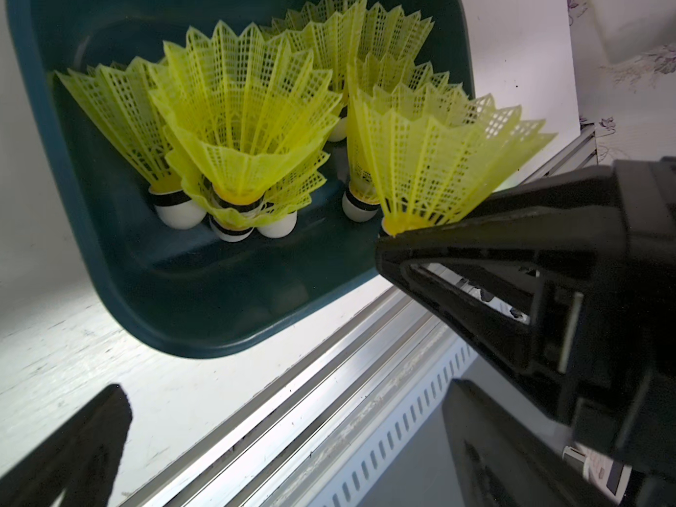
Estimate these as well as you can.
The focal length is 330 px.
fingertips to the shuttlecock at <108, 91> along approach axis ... 6.8 centimeters
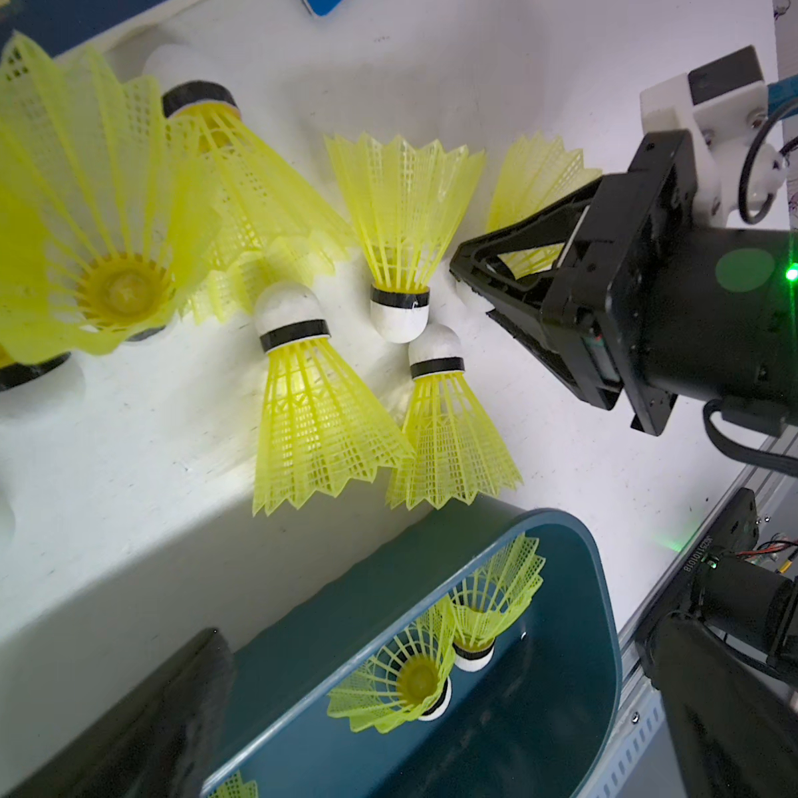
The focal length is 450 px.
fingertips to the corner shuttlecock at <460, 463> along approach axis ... 9.7 centimeters
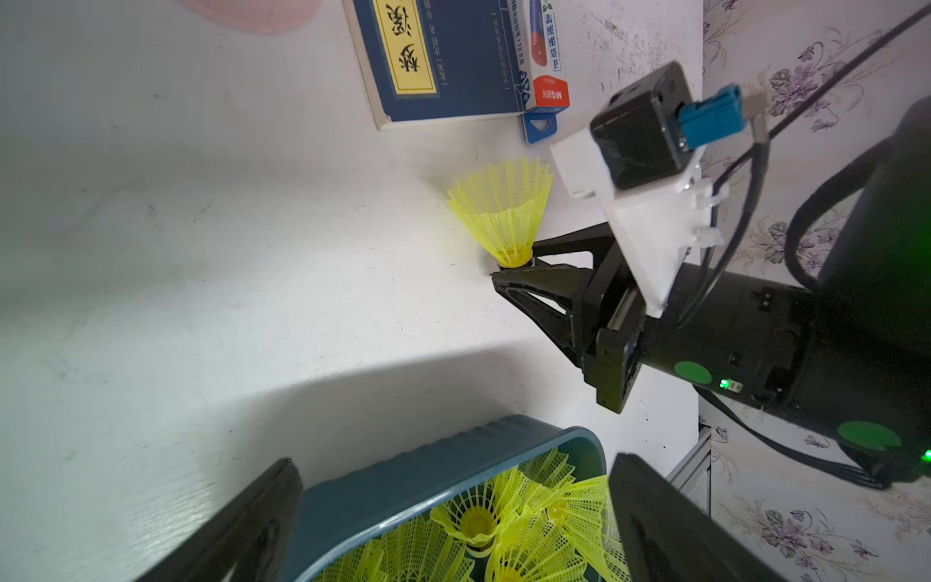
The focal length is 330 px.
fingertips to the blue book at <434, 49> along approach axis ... 17.9 centimeters
